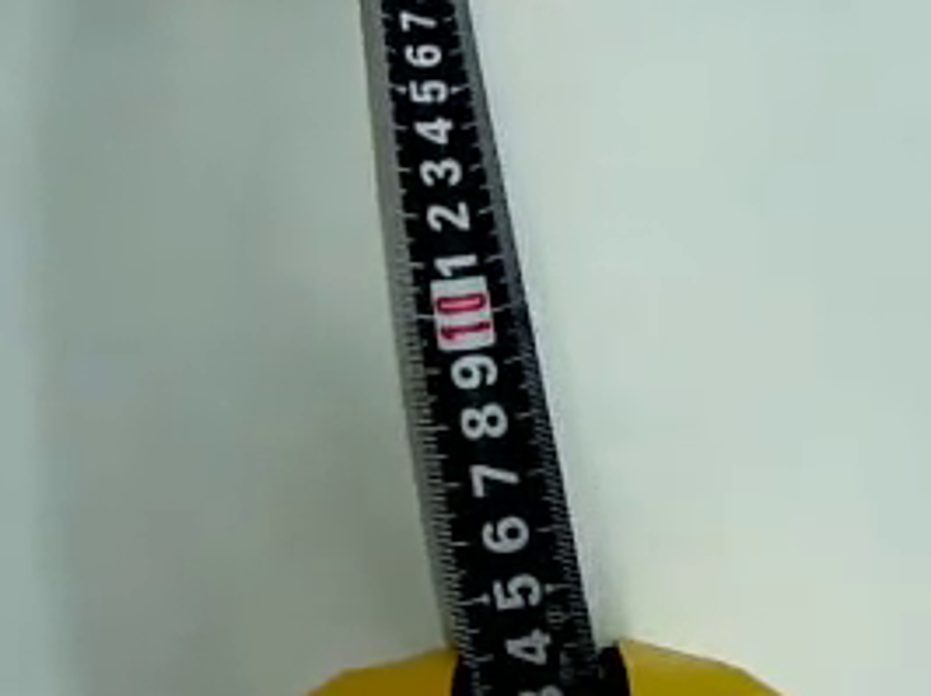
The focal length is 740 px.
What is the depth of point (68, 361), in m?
0.147
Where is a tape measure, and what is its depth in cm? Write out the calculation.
Pixel: (491, 494)
Endpoints: (407, 389), (538, 363)
Apparent span = √((538 − 407)² + (389 − 363)²) = 134 px
Actual span ≈ 2.4 cm
Distance from the camera = focal length × actual span / apparent span = 740 × 2.4 / 134 = 13.3 cm
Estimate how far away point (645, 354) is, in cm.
14.3
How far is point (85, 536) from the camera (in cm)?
13.5
